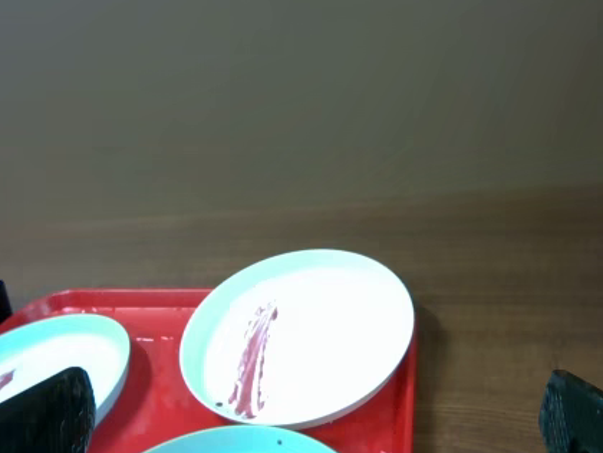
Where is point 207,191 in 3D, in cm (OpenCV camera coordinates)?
(-13.5, -5.0, 67.9)

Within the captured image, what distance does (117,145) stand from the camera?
0.67m

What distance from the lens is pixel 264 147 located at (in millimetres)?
628

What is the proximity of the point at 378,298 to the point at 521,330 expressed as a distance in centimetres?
11.3

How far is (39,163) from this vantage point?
714 millimetres

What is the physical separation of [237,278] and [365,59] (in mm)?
304

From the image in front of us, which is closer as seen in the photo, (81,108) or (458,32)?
(458,32)

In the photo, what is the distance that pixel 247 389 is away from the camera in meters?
0.34

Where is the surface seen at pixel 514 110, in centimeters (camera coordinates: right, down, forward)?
(25.3, -13.8, 54.1)

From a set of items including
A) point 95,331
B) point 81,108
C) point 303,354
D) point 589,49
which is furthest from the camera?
point 81,108

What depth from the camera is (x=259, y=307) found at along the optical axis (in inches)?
16.39

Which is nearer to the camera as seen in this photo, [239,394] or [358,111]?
[239,394]

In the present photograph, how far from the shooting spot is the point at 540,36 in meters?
0.50

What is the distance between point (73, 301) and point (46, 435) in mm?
470

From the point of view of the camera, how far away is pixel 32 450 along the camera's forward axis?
78 millimetres

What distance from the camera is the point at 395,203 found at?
1.978 ft

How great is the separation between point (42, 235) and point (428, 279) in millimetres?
592

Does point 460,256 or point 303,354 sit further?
point 460,256

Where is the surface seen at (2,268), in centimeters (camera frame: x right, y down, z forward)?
(-40.4, 5.6, 64.0)

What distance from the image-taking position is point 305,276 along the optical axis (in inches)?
17.00

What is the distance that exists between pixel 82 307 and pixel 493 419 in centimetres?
41.3

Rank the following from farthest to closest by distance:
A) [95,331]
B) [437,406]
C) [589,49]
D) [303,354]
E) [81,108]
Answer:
1. [81,108]
2. [589,49]
3. [95,331]
4. [303,354]
5. [437,406]

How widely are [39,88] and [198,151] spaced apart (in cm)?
23.9
